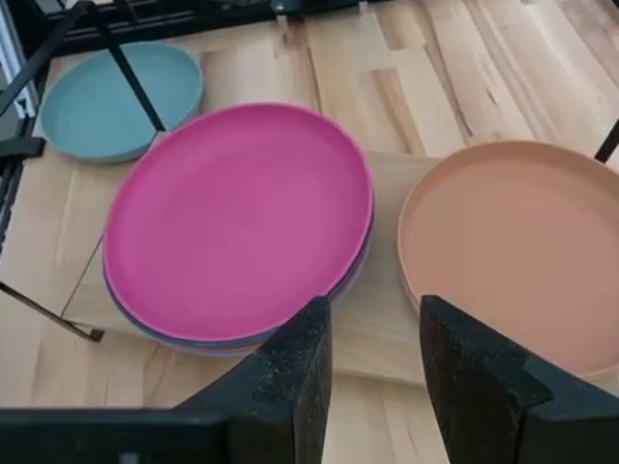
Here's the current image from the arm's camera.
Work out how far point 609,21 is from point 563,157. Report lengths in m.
Around 0.319 meters
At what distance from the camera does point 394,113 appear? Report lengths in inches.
Around 19.1 inches
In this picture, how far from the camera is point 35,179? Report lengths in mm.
Around 494 millimeters
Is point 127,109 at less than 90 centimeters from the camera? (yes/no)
Yes
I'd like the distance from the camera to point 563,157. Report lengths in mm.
Around 339 millimeters
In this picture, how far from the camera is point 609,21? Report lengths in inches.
Around 20.7 inches
